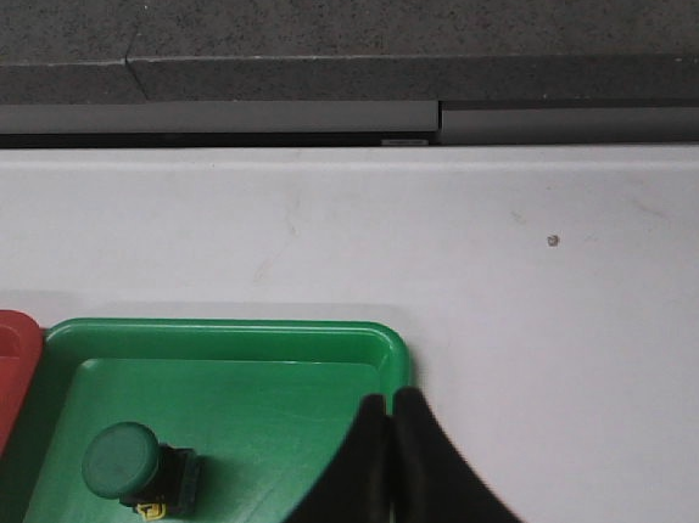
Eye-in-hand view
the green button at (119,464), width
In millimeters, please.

37 mm

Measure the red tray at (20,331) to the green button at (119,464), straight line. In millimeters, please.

157 mm

